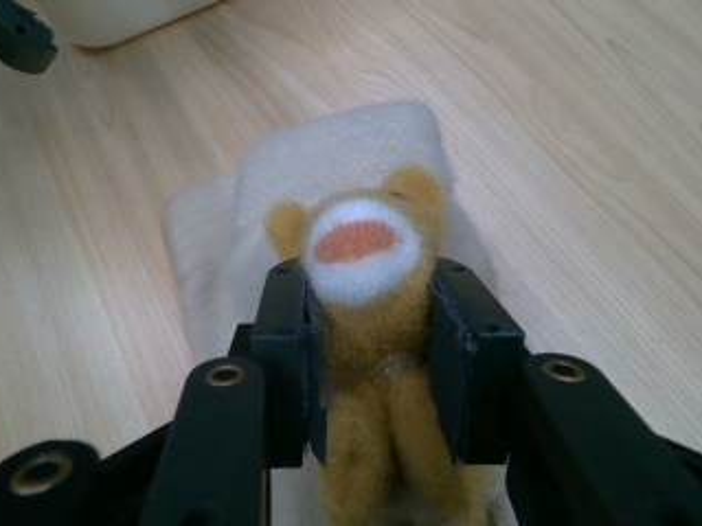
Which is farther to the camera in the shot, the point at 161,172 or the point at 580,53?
the point at 580,53

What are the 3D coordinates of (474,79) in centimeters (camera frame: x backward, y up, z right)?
(-28.7, 10.9, 7.3)

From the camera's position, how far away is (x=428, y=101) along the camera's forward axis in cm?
28.1

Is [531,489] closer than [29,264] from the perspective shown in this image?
Yes

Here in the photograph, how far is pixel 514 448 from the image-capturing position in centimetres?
7.4

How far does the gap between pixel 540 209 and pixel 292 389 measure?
8.49 inches

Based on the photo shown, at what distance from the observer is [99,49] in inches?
11.81

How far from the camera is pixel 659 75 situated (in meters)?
0.29

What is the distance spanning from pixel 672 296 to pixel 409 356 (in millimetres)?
204

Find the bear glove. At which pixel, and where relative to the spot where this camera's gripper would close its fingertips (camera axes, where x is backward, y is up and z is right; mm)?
[360,288], offset (26, 4, -1)

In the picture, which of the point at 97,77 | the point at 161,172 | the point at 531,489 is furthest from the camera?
the point at 97,77

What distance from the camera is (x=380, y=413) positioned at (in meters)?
0.09

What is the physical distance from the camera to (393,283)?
8.8 centimetres

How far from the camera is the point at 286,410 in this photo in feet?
0.24

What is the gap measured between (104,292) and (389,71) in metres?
0.21

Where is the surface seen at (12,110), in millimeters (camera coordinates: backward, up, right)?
(-281, 94, -210)

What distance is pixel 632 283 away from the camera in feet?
0.79

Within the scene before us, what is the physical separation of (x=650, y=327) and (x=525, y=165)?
101 millimetres
